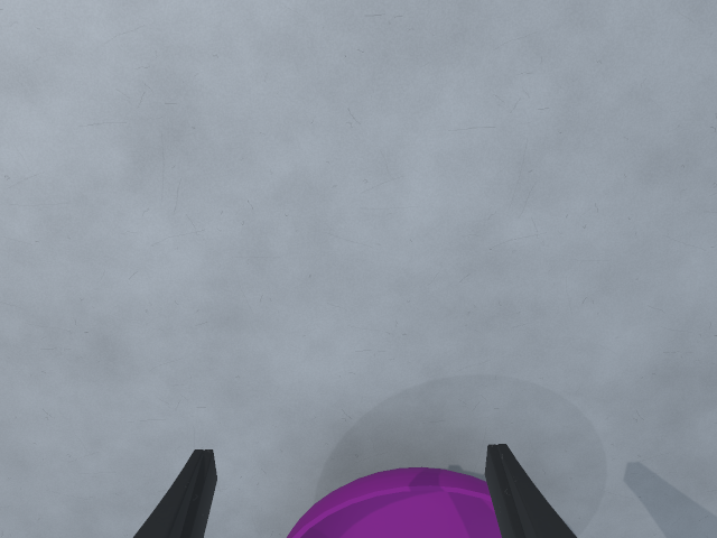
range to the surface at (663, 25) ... 25.3cm
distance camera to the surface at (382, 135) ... 26.7cm
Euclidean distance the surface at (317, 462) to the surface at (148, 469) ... 9.2cm
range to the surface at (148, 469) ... 34.1cm
